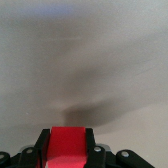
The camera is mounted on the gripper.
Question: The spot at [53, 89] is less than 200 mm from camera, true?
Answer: Yes.

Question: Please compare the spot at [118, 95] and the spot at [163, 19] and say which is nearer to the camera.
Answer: The spot at [163, 19].

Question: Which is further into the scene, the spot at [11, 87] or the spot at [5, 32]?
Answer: The spot at [11, 87].

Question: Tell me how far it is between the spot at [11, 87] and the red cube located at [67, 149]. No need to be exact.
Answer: 80 mm.

